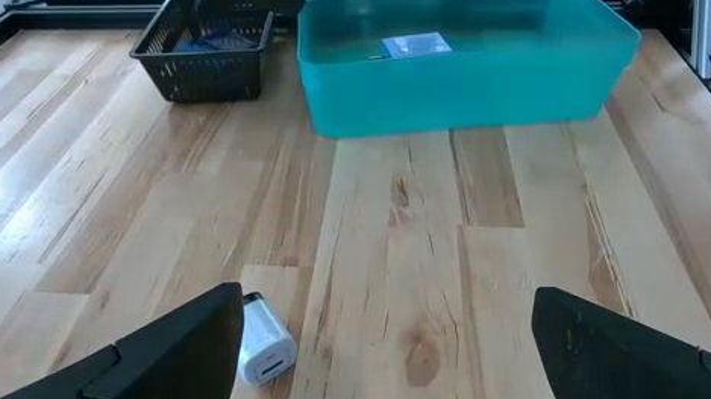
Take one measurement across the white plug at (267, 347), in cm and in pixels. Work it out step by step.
Actual size: about 3.6 cm
Endpoints: (265, 381), (271, 308)
Size in the image = sqrt((271 - 265)^2 + (381 - 308)^2) = 73 px
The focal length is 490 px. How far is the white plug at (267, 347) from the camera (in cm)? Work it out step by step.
Distance from the camera = focal length * actual size / size in the image = 490 * 3.6 / 73 = 24.2 cm
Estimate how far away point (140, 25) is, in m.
0.565
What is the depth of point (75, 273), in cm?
30.6
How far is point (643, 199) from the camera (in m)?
0.335
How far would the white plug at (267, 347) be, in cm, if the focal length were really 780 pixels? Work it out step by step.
Distance from the camera = focal length * actual size / size in the image = 780 * 3.6 / 73 = 38.5 cm
